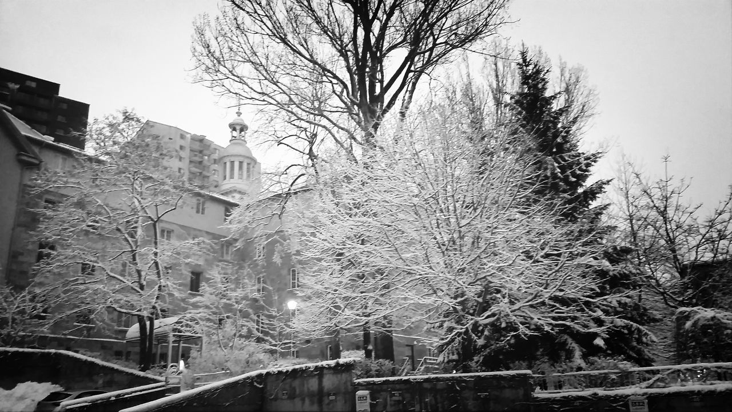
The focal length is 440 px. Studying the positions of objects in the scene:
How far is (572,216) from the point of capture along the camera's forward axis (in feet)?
44.9

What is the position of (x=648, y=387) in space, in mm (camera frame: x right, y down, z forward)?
(5510, 3537, 8625)

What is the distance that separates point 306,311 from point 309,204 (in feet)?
12.3

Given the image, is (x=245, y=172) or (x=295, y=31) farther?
(x=245, y=172)

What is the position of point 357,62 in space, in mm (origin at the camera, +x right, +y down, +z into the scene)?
(-293, -4759, 14648)

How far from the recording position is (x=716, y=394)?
7.68m

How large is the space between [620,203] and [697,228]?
2421 millimetres

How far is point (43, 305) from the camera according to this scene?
567 inches

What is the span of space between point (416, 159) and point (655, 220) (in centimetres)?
994

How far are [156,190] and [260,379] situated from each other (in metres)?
11.0

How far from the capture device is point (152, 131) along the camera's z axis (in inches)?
681

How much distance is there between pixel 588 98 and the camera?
1473 centimetres

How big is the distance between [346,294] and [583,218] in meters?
7.17

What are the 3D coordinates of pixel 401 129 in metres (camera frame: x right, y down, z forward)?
(0.95, -2.05, 11.91)

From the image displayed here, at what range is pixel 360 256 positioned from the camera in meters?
11.3

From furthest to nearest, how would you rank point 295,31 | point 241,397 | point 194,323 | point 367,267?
point 194,323
point 295,31
point 367,267
point 241,397

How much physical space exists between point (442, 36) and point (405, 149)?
5.72m

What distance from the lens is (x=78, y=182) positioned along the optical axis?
15.6 meters

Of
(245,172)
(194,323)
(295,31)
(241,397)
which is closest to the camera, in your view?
(241,397)

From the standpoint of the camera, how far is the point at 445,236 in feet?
33.1

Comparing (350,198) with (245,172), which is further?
(245,172)

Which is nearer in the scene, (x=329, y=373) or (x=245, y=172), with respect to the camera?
(x=329, y=373)

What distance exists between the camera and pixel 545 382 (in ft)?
33.4
